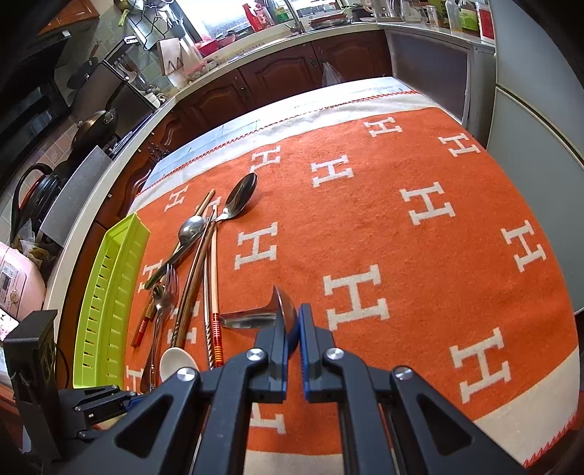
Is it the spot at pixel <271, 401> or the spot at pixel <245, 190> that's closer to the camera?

the spot at pixel <271, 401>

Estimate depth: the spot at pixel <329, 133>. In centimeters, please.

approximately 28.2 centimetres

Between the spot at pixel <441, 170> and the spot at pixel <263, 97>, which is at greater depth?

the spot at pixel <263, 97>

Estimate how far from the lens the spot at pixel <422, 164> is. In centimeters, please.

approximately 20.2 centimetres

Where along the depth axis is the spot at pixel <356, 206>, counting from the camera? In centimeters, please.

approximately 20.4 centimetres

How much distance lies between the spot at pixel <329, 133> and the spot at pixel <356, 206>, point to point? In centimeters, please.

approximately 14.6 centimetres

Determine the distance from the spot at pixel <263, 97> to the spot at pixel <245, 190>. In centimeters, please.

approximately 96.8 centimetres

